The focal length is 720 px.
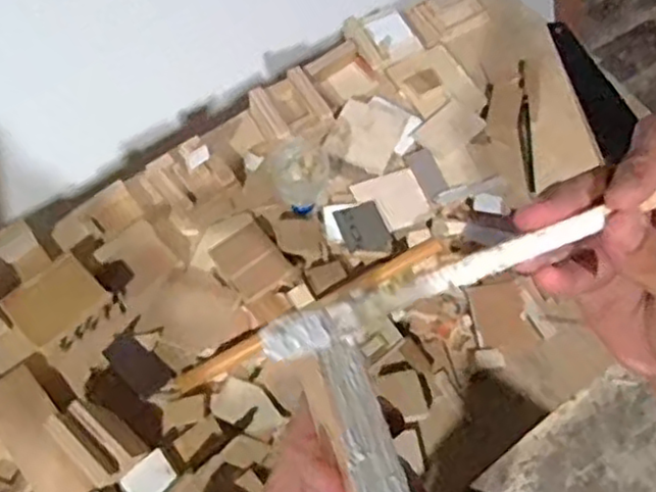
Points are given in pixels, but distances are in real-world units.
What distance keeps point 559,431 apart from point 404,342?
0.894m

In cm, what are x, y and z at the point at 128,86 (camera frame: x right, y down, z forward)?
(-41.1, -32.8, 147.4)

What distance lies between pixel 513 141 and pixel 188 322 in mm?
467

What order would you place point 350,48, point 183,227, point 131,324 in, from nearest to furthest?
point 131,324
point 183,227
point 350,48

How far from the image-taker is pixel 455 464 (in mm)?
724

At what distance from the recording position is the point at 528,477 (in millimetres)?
1489

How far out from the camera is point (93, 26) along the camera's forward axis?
1.399 metres

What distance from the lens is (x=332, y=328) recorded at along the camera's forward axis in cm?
24.5

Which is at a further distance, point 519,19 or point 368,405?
point 519,19

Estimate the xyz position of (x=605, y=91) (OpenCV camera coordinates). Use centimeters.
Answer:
(37.6, -20.9, 97.0)

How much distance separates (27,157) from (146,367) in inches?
34.00

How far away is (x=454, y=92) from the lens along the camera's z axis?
94.5cm

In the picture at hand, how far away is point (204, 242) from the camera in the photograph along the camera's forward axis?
2.802 ft

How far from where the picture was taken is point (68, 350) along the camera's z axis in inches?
29.89

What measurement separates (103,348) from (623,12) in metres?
1.813

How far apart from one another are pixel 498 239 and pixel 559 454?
85.1 centimetres

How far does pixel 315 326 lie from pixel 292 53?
1.235m

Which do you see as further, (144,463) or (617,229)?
(144,463)

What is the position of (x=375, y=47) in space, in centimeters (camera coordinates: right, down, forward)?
(6.5, -26.8, 96.8)

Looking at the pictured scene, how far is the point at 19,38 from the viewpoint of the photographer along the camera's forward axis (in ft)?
4.466

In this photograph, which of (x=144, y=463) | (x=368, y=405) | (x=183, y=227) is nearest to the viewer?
(x=368, y=405)

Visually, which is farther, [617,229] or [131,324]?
[131,324]

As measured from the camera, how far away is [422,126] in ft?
3.039
